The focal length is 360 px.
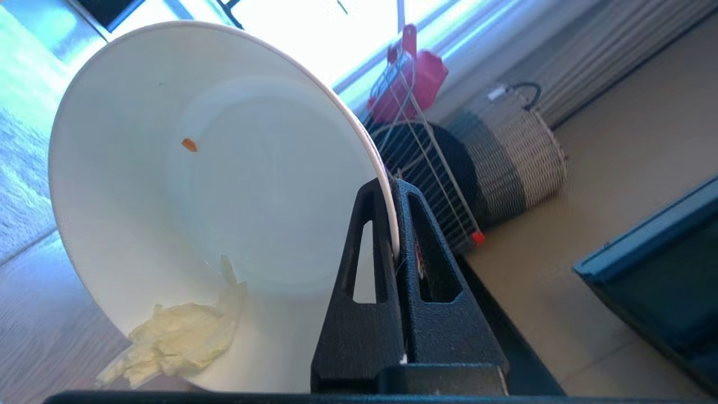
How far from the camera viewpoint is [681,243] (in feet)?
2.54

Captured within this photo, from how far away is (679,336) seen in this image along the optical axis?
0.67 metres

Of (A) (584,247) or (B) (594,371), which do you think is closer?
(B) (594,371)

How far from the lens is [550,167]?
46.85 inches

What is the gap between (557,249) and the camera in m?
1.15

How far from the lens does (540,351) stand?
0.95 m

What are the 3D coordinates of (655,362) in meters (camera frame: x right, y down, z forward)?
(0.643, 0.342, 0.772)

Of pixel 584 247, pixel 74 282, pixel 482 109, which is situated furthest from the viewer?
pixel 482 109

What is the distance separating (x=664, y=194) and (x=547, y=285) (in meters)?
0.43

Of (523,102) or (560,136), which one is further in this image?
(560,136)

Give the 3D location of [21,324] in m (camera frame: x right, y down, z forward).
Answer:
(-0.583, 0.206, 0.620)

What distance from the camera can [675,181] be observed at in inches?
41.89

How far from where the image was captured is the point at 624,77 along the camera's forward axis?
150.4 centimetres

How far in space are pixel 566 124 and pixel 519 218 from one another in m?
0.53

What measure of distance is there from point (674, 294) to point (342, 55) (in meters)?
1.41

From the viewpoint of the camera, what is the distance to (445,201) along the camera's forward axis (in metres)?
1.26

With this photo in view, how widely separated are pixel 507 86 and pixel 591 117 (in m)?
0.50

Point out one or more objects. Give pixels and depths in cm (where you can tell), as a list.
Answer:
- woven basket (510, 151): 119.0 cm
- wire rack (426, 163)
- tray (645, 270): 78.5 cm
- dish (225, 186)
